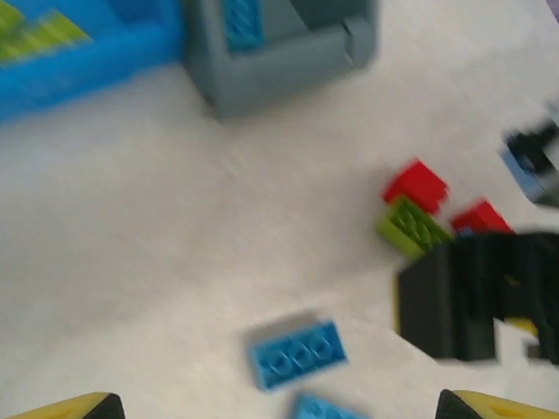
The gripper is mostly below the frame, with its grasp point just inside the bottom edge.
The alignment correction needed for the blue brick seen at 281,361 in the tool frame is 0.3 centimeters to the right and 11.5 centimeters down.
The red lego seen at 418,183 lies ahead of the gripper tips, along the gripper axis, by 26.7 centimeters.
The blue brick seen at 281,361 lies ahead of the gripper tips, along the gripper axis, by 15.5 centimeters.
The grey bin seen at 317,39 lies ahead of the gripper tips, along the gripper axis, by 28.7 centimeters.
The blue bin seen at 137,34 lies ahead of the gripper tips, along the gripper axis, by 24.6 centimeters.
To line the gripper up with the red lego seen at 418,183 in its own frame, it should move 11.7 centimeters to the right and 2.4 centimeters down.
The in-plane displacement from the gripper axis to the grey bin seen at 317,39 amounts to 3.1 centimeters to the right and 8.2 centimeters up.
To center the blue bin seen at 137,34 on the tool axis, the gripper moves 9.3 centimeters to the left and 8.4 centimeters up.
